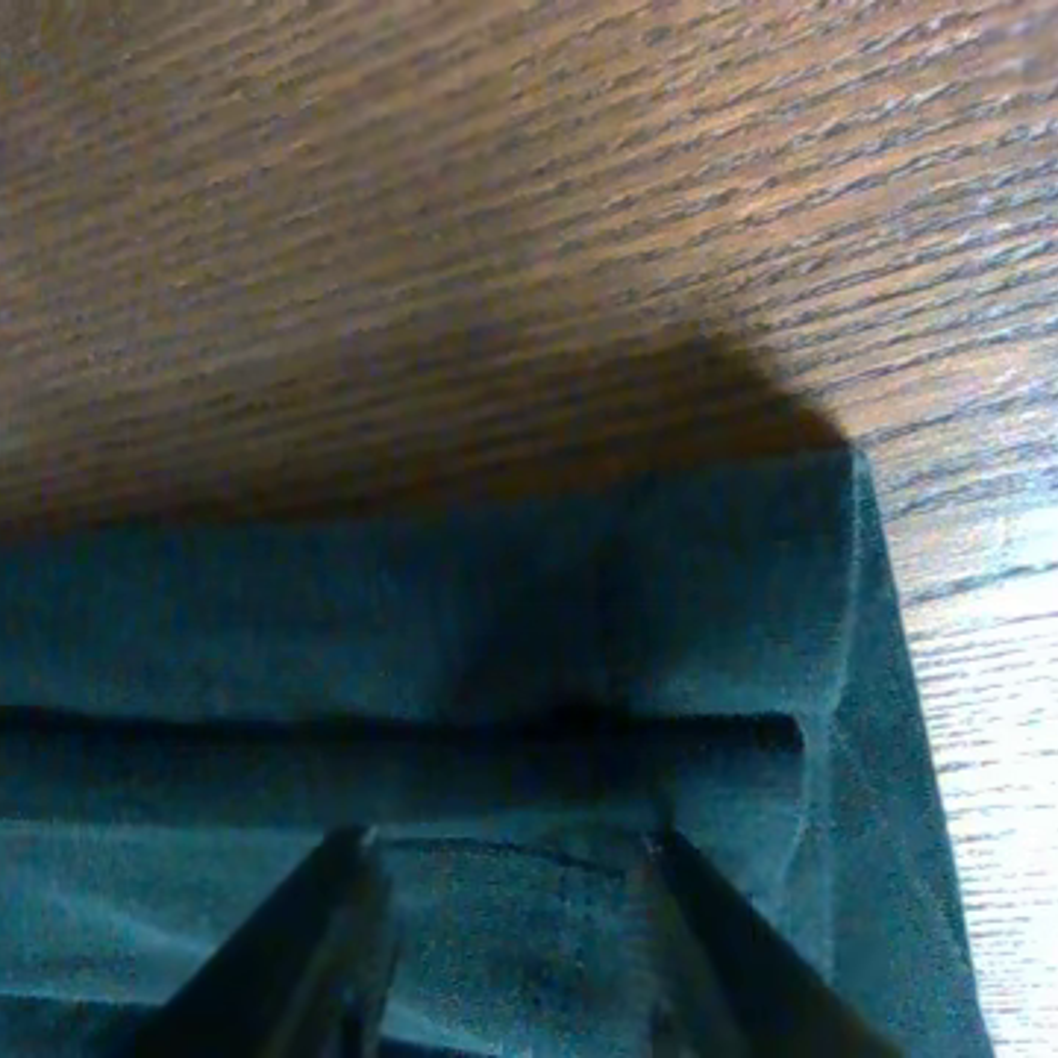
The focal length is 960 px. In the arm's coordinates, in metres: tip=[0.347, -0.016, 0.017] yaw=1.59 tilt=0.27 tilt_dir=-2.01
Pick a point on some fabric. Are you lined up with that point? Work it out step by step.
Fabric: pixel (160, 648)
Spot straight below the gripper: (524, 815)
Offset right in the image ≈ -0.049 m
Offset up in the image ≈ 0.012 m
Image right, in the arm's axes = (cos(yaw), sin(yaw)) = (cos(1.59), sin(1.59)) = (-0.019, 1.000)
Image up, in the arm's axes = (-sin(yaw), cos(yaw)) = (-1.000, -0.019)
Move = offset right × image right + offset up × image up = -0.049 × (-0.019, 1.000) + 0.012 × (-1.000, -0.019) = (-0.011, -0.049) m
Target = tip + move = (0.347, -0.016) + (-0.011, -0.049) = (0.336, -0.065) m
Distance to move = √((-0.011)² + (-0.049)²) = 0.050 m
Lined up (within 0.02 m)? 0.050 ≥ 0.02, so no
